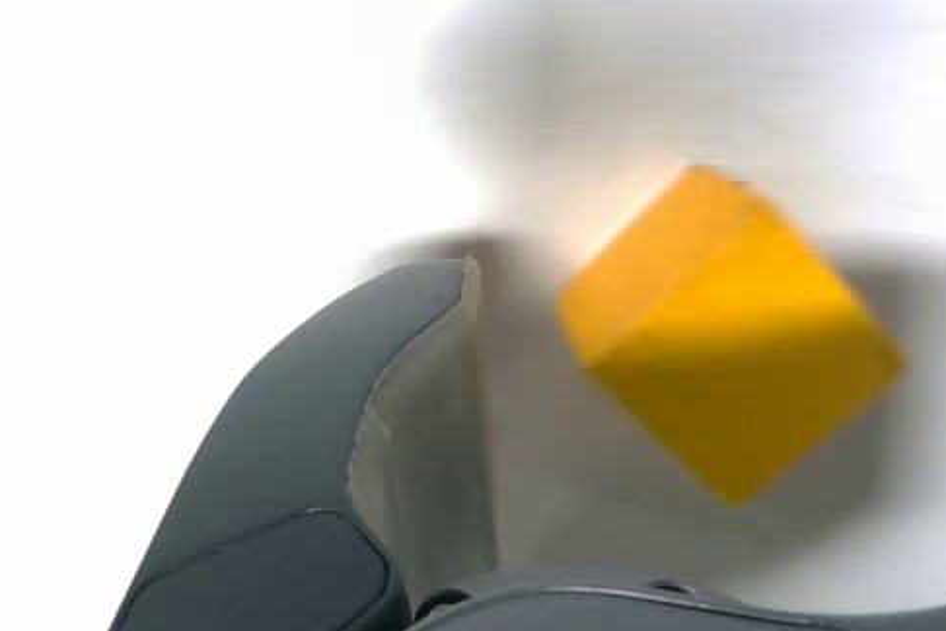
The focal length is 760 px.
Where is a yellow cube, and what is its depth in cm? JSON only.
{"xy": [717, 326], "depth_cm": 12.4}
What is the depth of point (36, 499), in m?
0.18
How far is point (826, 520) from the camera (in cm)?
18.4
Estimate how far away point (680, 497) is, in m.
0.18
